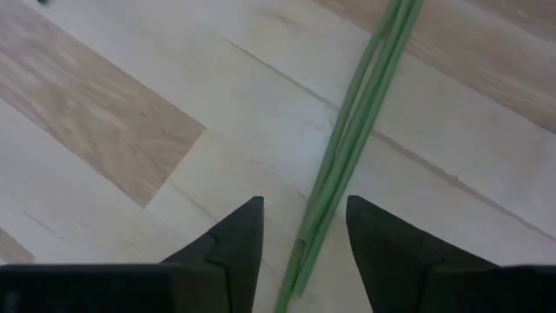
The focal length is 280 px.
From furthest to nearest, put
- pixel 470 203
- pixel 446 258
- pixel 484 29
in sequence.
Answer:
pixel 484 29
pixel 470 203
pixel 446 258

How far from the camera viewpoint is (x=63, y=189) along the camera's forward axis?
13.0cm

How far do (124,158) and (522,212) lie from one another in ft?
0.59

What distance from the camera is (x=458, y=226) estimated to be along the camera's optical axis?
0.12 metres

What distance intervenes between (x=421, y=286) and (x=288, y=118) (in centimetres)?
9.1

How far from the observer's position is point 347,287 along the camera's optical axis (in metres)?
0.12

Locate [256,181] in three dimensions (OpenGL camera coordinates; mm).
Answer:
(-10, -11, -128)

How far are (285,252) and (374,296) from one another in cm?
4.6

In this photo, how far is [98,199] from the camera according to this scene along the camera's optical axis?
0.13 meters

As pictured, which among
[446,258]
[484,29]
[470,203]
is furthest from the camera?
[484,29]

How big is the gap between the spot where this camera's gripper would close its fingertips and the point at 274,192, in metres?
0.02

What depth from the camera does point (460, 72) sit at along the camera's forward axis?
0.14 meters

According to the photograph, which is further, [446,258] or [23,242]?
[23,242]

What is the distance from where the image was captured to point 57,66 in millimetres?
145

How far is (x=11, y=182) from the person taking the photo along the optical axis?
0.13m

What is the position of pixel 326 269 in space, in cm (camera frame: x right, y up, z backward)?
(2.0, -4.7, -11.8)

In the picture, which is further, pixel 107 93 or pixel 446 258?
pixel 107 93

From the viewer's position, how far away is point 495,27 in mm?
143

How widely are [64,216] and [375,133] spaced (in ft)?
0.48

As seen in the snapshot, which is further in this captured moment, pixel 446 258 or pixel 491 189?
pixel 491 189

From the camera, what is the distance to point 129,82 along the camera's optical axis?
142 millimetres

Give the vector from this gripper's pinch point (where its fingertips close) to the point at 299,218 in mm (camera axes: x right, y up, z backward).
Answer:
(-2, -8, -14)

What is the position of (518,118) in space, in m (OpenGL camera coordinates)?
(0.113, 0.018, -0.131)

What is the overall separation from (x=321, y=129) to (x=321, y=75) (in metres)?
0.03

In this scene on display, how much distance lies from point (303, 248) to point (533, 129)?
120 mm

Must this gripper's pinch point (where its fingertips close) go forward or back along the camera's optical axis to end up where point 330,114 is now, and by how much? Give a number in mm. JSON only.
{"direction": "forward", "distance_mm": 25}

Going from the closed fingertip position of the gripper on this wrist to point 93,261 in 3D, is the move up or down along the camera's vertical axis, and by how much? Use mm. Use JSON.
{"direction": "down", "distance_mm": 27}
